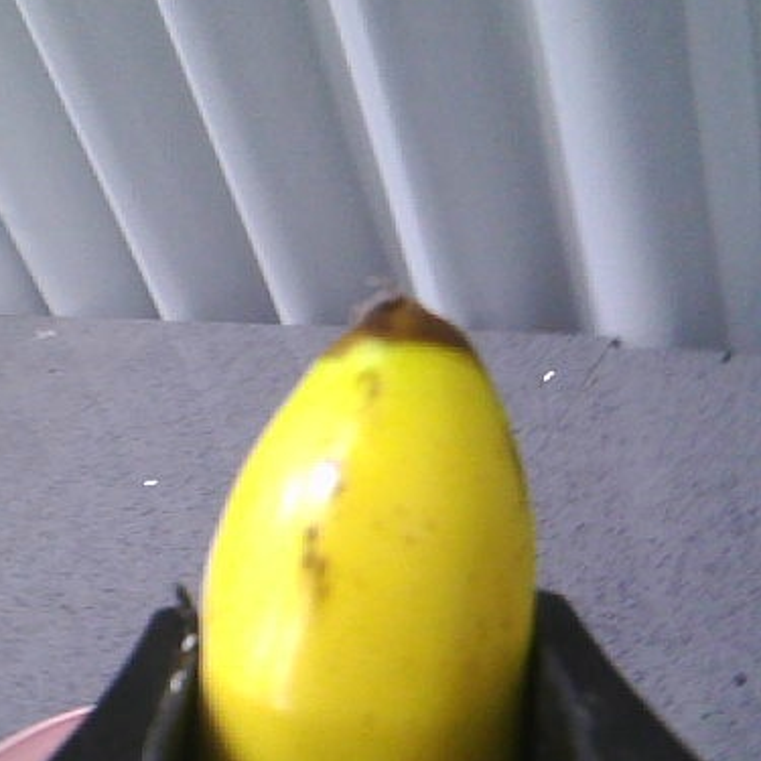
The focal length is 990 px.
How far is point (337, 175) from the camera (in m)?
0.707
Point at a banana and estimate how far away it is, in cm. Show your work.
Position in the image: (370, 593)
Endpoints: (204, 596), (532, 617)
Apparent span = sqrt((532 - 204)^2 + (617 - 596)^2) = 329 px
Actual span: about 3.1 cm
Depth = focal length * actual span / apparent span = 990 * 3.1 / 329 = 9.3 cm
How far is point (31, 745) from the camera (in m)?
0.458
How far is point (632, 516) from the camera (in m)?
0.495
